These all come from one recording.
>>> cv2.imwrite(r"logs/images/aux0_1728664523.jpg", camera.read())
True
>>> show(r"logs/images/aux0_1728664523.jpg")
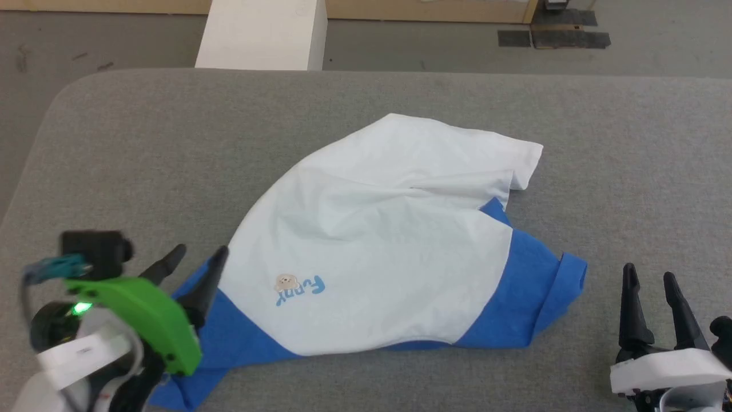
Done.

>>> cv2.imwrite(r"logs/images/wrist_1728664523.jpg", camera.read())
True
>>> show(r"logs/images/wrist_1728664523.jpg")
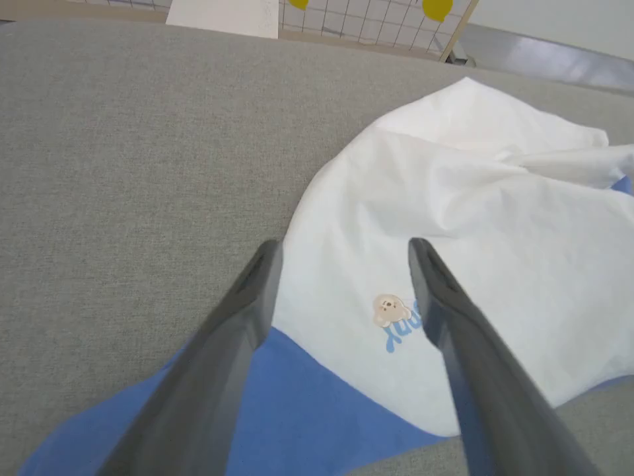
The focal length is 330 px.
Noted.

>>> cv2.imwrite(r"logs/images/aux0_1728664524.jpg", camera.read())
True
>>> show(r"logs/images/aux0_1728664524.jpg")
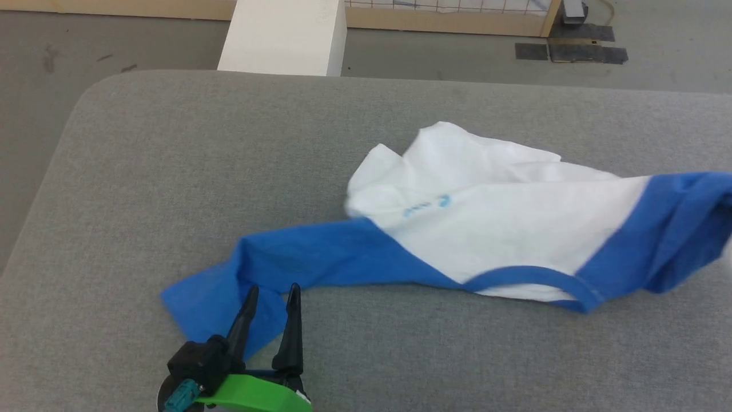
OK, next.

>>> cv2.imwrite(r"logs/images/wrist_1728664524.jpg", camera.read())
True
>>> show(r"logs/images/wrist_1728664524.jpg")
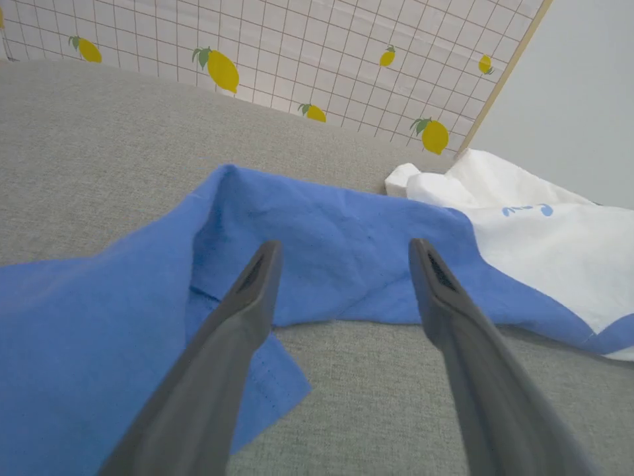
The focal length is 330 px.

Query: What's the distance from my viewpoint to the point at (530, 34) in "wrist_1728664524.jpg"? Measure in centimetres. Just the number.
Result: 68.4
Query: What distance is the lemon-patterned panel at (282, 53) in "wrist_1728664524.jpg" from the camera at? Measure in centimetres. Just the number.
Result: 77.0
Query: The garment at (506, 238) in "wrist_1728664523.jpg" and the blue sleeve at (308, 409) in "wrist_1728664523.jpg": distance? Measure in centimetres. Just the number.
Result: 18.0
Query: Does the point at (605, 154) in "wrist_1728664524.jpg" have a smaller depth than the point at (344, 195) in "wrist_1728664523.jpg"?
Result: no
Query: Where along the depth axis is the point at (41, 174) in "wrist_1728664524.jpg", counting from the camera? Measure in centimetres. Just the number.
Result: 20.4
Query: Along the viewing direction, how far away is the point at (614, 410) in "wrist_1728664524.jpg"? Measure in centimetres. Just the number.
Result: 17.7
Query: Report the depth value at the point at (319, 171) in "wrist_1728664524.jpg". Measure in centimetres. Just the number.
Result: 27.6
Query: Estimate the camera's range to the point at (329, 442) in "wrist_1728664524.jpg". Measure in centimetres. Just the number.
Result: 13.7
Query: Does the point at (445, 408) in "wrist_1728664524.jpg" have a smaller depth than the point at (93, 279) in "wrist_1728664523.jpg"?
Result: yes
